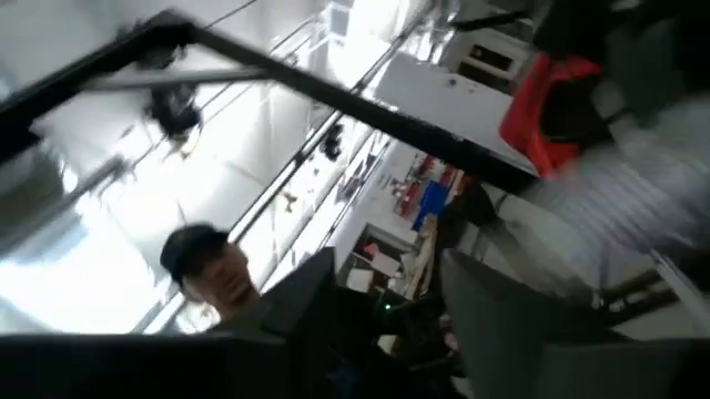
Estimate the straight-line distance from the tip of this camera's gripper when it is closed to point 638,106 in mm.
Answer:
161

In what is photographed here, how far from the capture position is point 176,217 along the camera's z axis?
117.81 inches

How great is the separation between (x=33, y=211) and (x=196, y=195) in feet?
4.058

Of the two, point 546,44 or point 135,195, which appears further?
point 135,195

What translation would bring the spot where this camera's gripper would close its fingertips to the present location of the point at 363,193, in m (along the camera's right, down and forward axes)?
(0.101, -0.118, 4.761)

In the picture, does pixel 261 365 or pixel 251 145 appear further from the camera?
pixel 251 145

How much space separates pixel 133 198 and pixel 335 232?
8.464 feet

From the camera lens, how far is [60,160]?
6.503 ft

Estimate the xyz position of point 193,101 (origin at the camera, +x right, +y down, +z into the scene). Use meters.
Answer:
(-1.087, -0.670, 2.411)

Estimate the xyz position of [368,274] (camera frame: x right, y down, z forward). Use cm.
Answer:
(12.5, 66.5, 325.3)

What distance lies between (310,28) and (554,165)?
3176mm

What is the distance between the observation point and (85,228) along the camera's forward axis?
226.9 centimetres

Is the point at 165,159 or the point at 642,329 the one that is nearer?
the point at 642,329

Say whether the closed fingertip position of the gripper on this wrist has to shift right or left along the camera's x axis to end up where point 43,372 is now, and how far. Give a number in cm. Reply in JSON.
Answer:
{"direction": "left", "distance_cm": 4.1}

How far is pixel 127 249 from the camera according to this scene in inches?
103.41

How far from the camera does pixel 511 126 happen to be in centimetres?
152.4

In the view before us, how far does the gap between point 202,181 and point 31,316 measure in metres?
1.444

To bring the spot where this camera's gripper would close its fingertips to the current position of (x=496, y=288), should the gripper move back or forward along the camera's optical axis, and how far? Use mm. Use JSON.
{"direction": "back", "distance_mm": 32}

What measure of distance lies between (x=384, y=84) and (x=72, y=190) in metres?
3.385

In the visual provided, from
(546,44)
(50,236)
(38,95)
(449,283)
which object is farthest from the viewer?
(50,236)

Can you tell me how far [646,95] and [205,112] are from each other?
3090 millimetres

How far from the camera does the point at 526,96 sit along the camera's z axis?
1487 millimetres

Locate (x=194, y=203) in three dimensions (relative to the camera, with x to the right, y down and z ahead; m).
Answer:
(-1.402, 0.023, 3.137)

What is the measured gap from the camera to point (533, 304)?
0.070 m

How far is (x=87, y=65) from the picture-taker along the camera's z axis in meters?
0.623

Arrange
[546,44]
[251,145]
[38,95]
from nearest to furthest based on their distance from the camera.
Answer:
[546,44]
[38,95]
[251,145]

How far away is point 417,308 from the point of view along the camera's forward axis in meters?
0.637
